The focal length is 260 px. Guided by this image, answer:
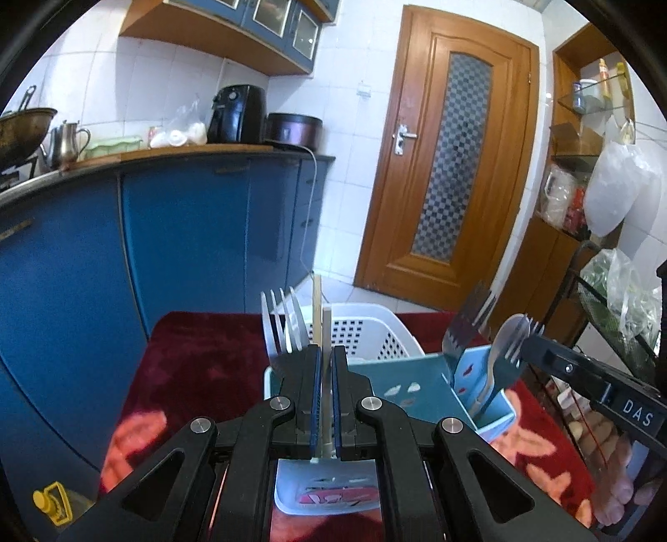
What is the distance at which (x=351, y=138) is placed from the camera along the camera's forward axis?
130.8 centimetres

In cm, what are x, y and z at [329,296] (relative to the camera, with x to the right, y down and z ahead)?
(0.4, 6.6, 153.3)

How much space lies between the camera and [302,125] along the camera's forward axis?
3.673ft

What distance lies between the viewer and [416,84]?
1020mm

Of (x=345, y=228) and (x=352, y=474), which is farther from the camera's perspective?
(x=345, y=228)

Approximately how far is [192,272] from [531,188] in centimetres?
167.5

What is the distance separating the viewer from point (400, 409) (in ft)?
0.25

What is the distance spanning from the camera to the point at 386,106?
1.16 m

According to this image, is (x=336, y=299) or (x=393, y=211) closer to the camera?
(x=393, y=211)

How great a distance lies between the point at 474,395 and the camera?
0.629 feet

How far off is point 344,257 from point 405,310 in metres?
0.51

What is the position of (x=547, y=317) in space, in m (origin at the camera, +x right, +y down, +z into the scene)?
(0.452, 0.065, 0.384)

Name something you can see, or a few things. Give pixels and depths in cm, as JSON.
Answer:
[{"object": "spoon", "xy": [501, 336], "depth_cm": 16.7}, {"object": "light-blue utensil holder", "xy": [421, 387], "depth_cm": 17.0}, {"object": "white perforated basket", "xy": [366, 329], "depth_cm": 30.9}]

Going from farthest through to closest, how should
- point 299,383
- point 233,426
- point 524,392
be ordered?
point 524,392, point 299,383, point 233,426

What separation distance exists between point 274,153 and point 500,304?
138.7 cm

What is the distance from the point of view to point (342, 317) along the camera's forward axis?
29.8 cm

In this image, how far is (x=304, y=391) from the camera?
86 millimetres

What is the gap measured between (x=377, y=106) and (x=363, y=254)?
0.91 meters
